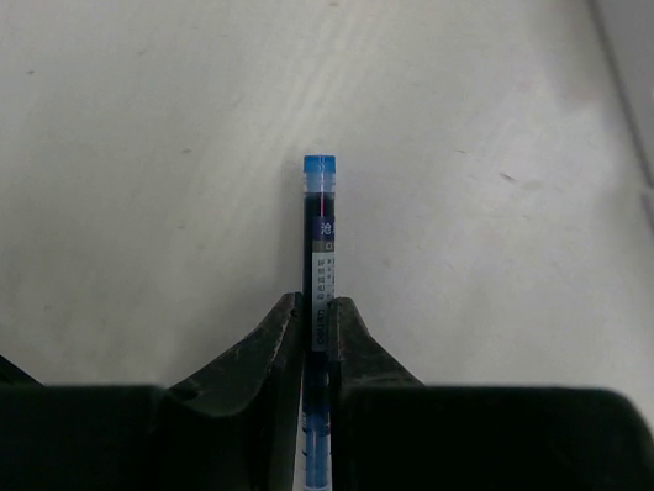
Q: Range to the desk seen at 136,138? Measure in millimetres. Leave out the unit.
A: 155
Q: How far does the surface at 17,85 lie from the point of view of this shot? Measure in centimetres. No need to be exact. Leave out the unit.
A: 15
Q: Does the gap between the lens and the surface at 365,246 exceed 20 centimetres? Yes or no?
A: no
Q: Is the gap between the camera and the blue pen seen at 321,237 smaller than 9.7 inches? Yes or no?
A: yes
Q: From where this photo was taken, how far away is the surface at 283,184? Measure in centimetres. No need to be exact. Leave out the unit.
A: 16
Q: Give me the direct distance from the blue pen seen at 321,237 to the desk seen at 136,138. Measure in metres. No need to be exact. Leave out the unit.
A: 0.07
